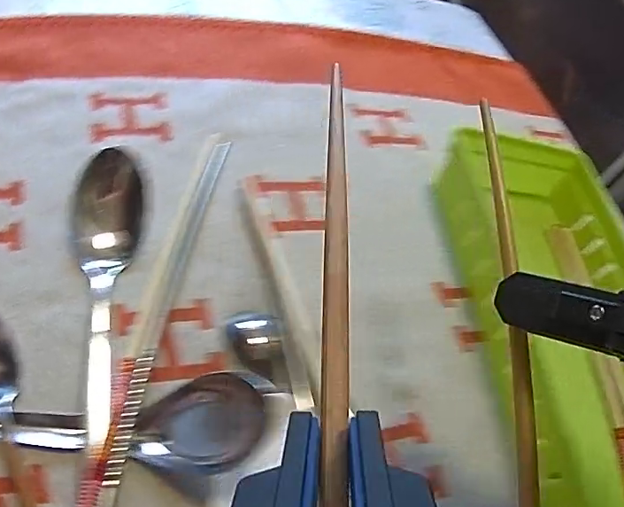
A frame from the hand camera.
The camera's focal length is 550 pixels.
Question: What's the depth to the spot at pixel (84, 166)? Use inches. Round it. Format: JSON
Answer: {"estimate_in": 11}

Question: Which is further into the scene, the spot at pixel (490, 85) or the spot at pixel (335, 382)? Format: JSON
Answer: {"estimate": "spot at pixel (490, 85)"}

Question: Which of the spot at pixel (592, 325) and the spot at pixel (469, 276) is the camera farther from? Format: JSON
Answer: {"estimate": "spot at pixel (469, 276)"}

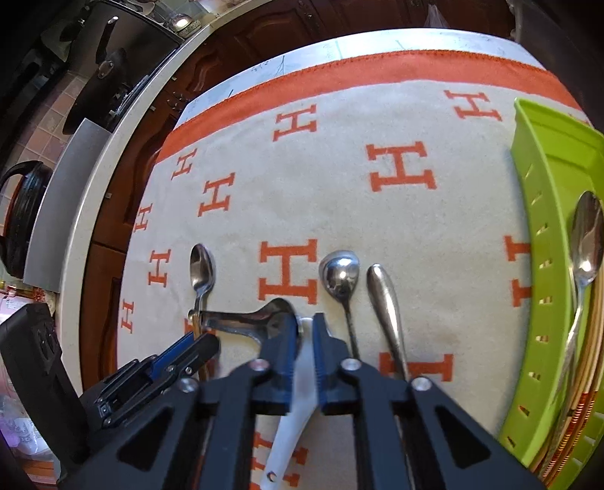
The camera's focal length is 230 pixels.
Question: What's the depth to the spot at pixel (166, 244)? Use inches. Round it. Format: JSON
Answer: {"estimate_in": 9}

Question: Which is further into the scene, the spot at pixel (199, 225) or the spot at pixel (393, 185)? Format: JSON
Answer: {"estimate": "spot at pixel (199, 225)"}

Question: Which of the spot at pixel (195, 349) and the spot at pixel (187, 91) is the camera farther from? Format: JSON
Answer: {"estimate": "spot at pixel (187, 91)"}

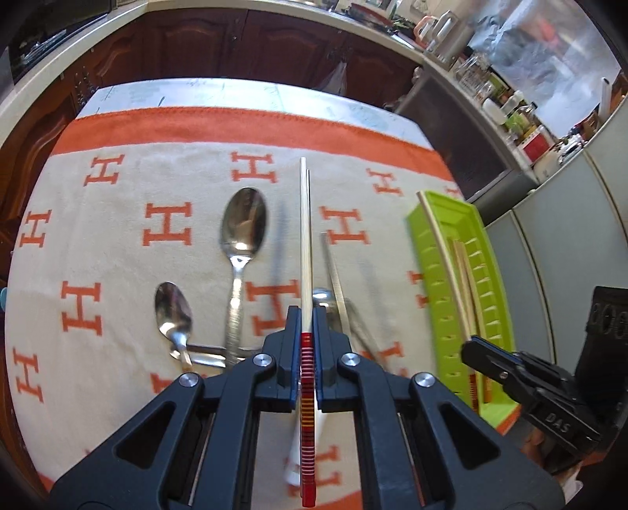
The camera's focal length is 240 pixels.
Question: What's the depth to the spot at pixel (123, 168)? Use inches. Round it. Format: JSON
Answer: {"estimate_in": 8}

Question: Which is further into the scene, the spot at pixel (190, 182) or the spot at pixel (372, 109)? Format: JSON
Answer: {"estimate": "spot at pixel (372, 109)"}

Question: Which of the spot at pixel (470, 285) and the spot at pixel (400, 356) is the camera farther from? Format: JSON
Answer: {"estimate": "spot at pixel (470, 285)"}

